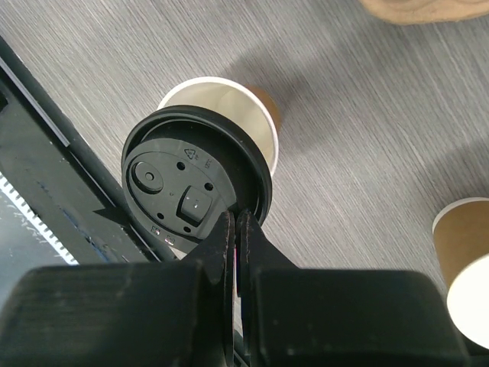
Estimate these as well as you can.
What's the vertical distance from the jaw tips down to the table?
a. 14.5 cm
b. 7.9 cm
a. 14.5 cm
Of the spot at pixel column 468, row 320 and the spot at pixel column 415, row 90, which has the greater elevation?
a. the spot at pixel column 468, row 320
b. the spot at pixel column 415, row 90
a. the spot at pixel column 468, row 320
